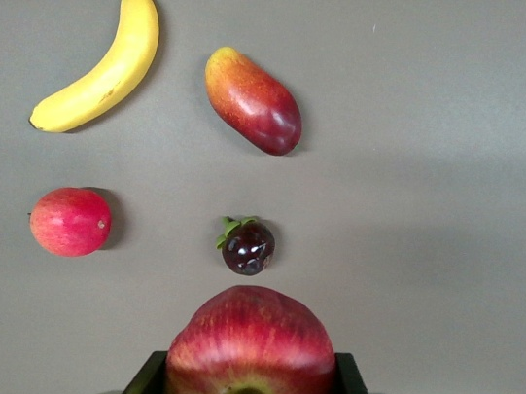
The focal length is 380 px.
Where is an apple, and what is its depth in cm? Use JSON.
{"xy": [251, 360], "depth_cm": 12.7}
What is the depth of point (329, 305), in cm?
47.2
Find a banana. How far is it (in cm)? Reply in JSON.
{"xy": [113, 78], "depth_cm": 37.8}
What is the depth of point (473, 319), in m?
0.470
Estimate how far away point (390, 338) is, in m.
0.481
